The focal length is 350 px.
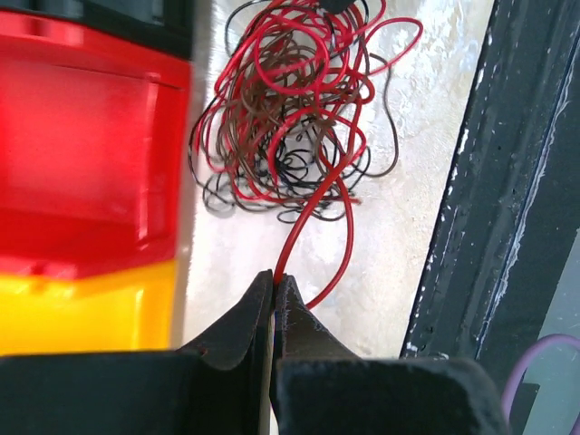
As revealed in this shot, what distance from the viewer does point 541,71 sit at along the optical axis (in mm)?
243

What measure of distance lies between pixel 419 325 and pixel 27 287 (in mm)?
266

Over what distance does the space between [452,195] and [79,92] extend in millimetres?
268

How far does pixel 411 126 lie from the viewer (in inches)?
9.85

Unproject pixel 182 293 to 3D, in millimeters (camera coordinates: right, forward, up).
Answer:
(-86, 267, -55)

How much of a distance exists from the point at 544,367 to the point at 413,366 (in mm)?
355

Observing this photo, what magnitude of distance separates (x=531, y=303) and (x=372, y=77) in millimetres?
221

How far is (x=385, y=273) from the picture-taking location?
0.28m

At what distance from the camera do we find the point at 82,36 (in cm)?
15.4

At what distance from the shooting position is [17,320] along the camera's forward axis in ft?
0.84

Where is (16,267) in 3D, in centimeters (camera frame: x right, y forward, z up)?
(-13.9, 17.4, -2.4)

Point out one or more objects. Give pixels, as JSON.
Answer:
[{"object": "single red wire", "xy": [314, 205]}, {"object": "cables", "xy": [290, 118]}]

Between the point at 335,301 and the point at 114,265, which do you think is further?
the point at 335,301

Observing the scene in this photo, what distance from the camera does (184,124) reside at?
21.0 centimetres

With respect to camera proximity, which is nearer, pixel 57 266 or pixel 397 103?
pixel 57 266

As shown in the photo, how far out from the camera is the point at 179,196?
22.2 centimetres

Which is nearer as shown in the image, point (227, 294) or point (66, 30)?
point (66, 30)

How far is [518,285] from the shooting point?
28.0cm
